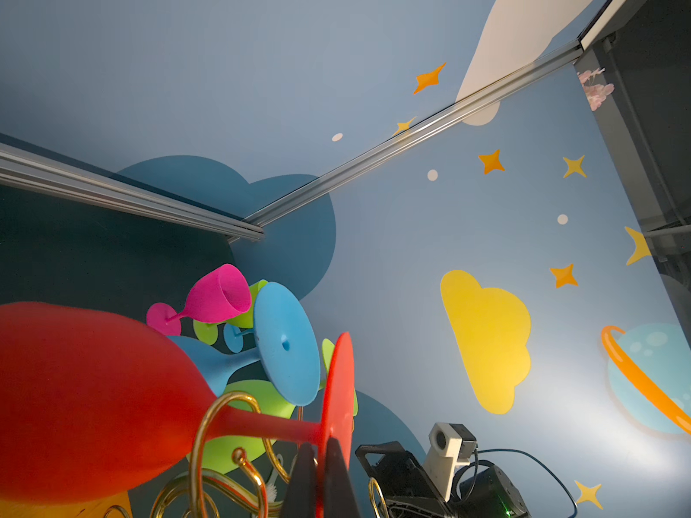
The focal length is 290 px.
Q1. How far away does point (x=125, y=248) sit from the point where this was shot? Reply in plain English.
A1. 18.6 inches, roughly.

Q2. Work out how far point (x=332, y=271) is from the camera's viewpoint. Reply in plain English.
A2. Looks like 32.6 inches.

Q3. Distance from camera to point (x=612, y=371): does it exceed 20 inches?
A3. Yes

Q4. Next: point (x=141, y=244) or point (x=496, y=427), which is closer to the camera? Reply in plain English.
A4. It looks like point (x=141, y=244) is nearer.

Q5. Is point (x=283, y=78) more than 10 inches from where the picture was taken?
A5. Yes

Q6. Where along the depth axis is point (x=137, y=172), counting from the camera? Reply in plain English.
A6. That's 18.4 inches.

